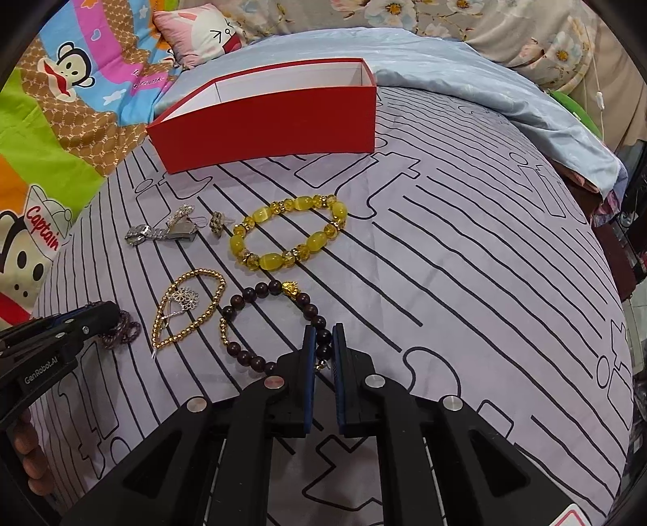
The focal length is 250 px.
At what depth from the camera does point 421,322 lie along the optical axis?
127 millimetres

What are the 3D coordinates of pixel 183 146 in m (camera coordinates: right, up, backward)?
(-0.142, 0.127, -0.201)

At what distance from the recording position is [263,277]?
0.151m

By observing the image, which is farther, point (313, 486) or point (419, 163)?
point (419, 163)

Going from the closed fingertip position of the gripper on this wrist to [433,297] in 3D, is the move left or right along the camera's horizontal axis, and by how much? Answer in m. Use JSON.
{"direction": "right", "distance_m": 0.061}

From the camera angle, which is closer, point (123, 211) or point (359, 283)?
point (359, 283)

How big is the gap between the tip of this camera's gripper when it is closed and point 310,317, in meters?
0.016

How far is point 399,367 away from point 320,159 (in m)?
0.179

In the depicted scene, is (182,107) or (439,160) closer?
(439,160)

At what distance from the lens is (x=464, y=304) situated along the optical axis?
0.129 m

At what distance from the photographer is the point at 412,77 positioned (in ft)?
0.999

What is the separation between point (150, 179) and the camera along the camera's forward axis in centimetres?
23.4

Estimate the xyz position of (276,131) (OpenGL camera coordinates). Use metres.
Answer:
(-0.042, 0.125, -0.194)

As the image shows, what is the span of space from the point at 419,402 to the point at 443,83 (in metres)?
0.463

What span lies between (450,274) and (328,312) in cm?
7.7

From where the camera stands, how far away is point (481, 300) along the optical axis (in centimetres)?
12.8

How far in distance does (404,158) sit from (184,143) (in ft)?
0.704

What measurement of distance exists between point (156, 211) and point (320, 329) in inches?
7.72

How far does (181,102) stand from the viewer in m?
0.222

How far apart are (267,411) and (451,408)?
0.053 m

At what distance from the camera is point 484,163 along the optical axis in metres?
0.198

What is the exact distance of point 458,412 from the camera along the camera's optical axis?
0.185 ft

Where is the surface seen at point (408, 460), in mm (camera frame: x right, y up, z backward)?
(19, -42, -42)

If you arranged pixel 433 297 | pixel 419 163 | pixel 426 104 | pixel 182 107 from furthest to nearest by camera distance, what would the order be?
pixel 426 104 > pixel 182 107 > pixel 419 163 > pixel 433 297

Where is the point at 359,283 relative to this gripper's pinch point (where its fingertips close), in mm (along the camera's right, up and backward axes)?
(19, 30, -14)

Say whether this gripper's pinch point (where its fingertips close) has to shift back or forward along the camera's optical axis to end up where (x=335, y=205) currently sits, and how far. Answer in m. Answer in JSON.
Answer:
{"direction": "forward", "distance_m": 0.041}

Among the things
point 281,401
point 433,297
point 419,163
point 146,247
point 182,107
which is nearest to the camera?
point 281,401
